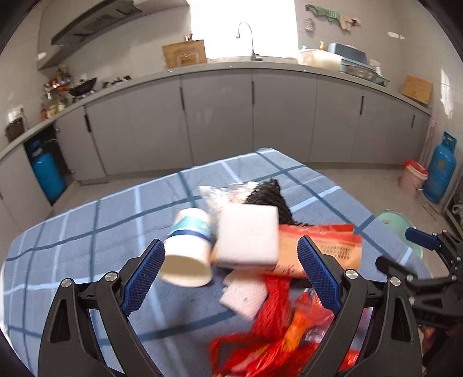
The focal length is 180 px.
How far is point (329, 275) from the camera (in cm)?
6.7
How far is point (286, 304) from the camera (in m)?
0.145
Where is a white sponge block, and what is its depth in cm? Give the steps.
Location: (248, 228)
Opposite edges: (217, 235), (278, 236)
Apparent span = sqrt((278 - 217)**2 + (236 - 235)**2) = 61 px
Physical span ~ 5.4 cm
Distance = focal length * physical span / apparent span = 180 * 5.4 / 61 = 15.9 cm
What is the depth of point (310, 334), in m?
0.110
